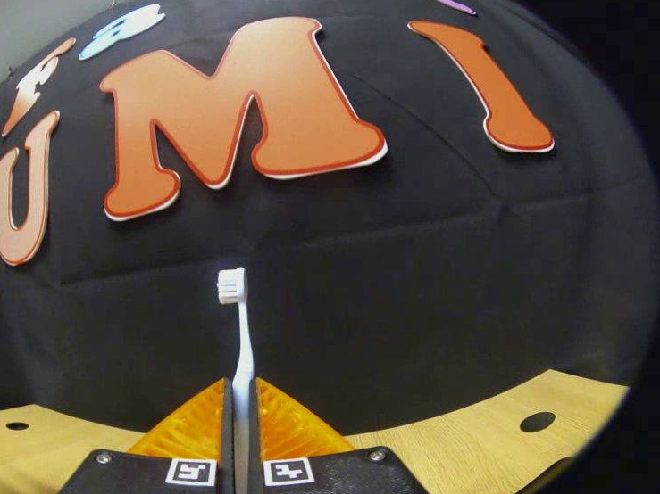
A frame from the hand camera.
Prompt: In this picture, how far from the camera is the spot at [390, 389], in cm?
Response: Estimated at 31.0cm.

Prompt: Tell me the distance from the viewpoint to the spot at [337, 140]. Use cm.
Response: Its depth is about 29.4cm.

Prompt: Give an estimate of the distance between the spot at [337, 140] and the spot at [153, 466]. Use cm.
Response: I'd say 32.4cm.

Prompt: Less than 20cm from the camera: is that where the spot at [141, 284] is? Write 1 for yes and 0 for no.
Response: 0

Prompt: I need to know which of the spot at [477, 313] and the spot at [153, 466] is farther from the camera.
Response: The farther one is the spot at [477, 313].

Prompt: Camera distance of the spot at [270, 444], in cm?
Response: Roughly 7.8cm from the viewpoint.

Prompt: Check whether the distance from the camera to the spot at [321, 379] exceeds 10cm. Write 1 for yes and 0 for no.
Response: 1

